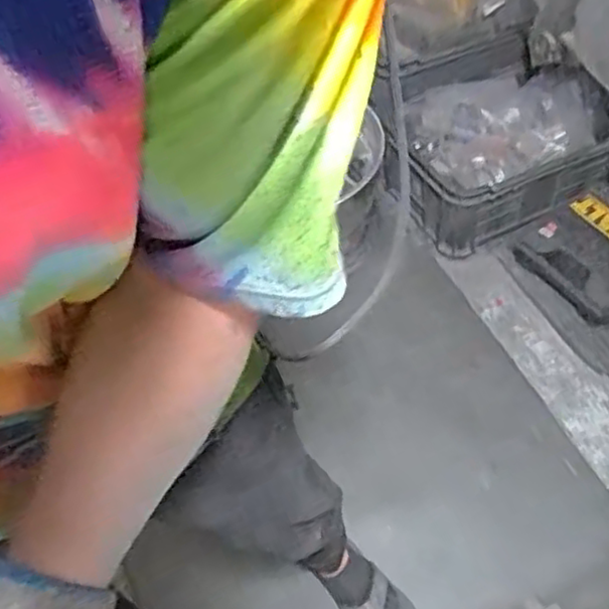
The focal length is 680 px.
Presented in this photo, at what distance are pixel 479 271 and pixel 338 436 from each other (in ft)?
1.73

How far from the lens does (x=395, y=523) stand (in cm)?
117.9

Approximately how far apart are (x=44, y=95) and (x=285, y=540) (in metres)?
0.61

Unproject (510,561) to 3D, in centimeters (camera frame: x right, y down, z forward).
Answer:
(36.0, 44.8, 110.7)

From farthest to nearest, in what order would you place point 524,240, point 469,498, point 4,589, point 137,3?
point 524,240 > point 469,498 > point 4,589 > point 137,3

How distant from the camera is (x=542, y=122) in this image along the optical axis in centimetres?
160.4

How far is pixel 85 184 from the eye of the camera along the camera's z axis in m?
0.25

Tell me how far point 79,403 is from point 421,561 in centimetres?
94.9

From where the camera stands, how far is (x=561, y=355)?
1.36 m

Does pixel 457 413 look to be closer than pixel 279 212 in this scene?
No

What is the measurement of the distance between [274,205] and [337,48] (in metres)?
0.07

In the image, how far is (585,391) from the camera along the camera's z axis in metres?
1.32

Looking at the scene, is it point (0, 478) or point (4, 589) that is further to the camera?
point (0, 478)

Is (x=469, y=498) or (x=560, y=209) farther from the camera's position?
(x=560, y=209)

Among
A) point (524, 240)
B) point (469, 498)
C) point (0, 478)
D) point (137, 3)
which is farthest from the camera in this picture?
point (524, 240)

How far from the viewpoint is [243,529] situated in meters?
0.70

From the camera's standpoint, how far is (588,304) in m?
1.38

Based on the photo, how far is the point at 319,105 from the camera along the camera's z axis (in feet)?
0.84

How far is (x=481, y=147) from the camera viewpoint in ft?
5.01

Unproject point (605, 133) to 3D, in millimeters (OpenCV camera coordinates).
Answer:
(682, -381, 1536)

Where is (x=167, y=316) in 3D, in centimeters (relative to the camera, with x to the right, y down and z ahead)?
(-6.6, 0.7, 34.0)

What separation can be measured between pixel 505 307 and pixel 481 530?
20.34 inches

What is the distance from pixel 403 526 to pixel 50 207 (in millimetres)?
1058
